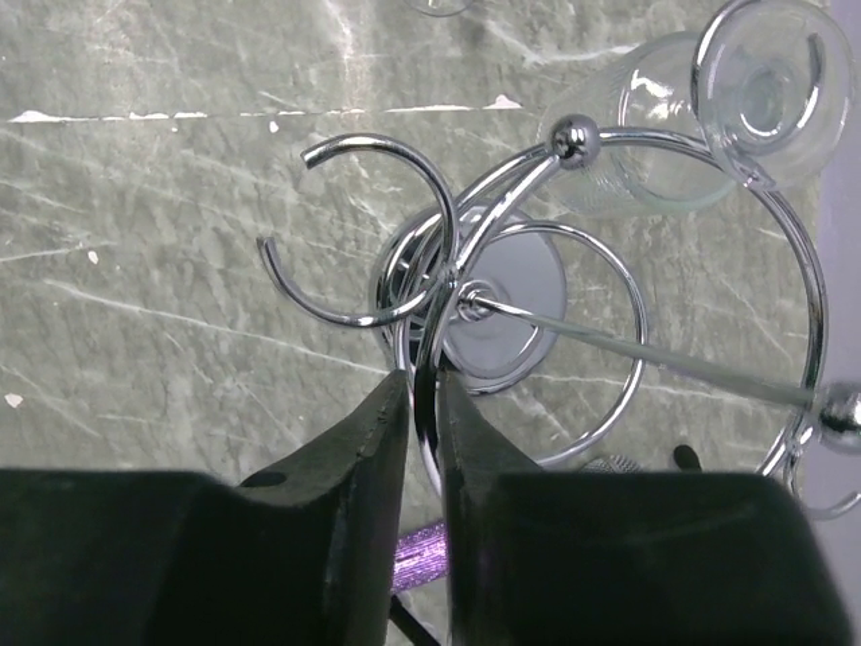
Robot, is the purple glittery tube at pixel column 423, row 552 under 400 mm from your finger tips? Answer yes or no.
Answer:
Yes
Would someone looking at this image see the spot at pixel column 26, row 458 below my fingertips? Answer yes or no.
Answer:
Yes
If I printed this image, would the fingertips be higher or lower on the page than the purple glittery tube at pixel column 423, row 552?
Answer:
Higher
